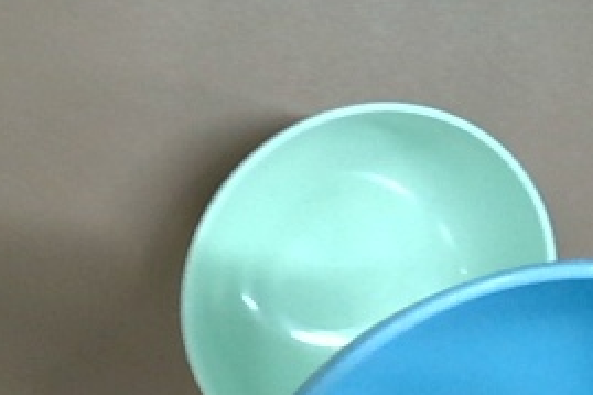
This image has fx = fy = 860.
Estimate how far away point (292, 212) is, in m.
0.316
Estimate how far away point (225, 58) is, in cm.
31.4
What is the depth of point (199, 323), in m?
0.299
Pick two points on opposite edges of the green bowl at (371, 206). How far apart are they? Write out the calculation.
Actual size ≈ 12.2 cm
Edges: (184, 338), (500, 144)
Size in pixels = √((500 − 184)² + (338 − 144)²) = 371 px
